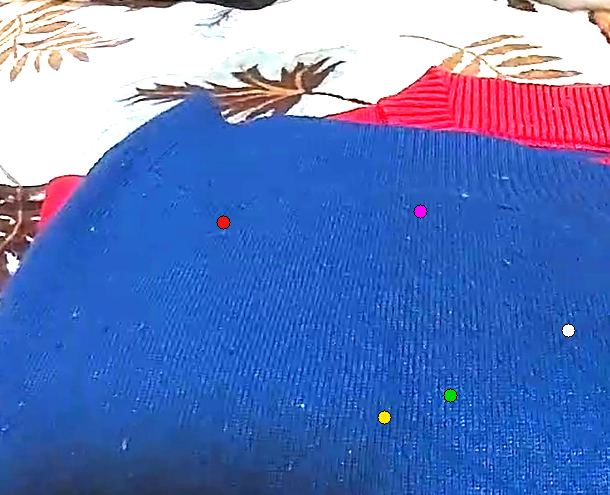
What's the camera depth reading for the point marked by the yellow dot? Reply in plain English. The point marked by the yellow dot sits 0.118 metres from the camera.
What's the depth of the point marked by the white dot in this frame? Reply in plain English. The z-distance from the camera to the point marked by the white dot is 0.129 metres.
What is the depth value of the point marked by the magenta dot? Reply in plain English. The distance between the lens and the point marked by the magenta dot is 0.173 metres.
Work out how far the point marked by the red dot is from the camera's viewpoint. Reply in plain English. The point marked by the red dot lies at roughly 0.175 metres from the camera.
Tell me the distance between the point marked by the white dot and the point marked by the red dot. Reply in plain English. Going straight from the point marked by the white dot to the point marked by the red dot covers 0.103 metres.
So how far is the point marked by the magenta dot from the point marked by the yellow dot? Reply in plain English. Taking depth into account, the point marked by the magenta dot and the point marked by the yellow dot are 0.074 metres apart.
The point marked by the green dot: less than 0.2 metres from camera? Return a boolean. True
